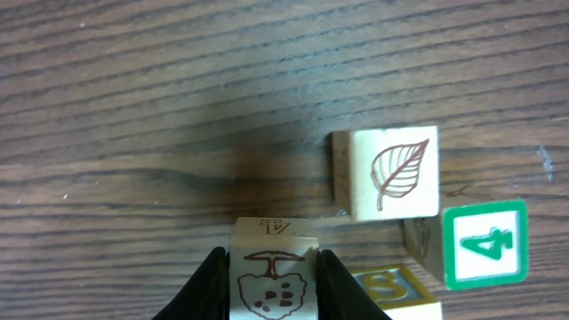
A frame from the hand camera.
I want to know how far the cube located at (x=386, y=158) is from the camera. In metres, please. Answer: Maybe 0.094m.
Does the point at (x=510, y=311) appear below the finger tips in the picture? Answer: Yes.
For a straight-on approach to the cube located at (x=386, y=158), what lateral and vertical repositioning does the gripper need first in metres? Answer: 0.034m to the right and 0.032m up in the gripper's own frame.
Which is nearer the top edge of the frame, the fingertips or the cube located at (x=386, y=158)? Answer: The cube located at (x=386, y=158) is closer to the top edge than the fingertips.
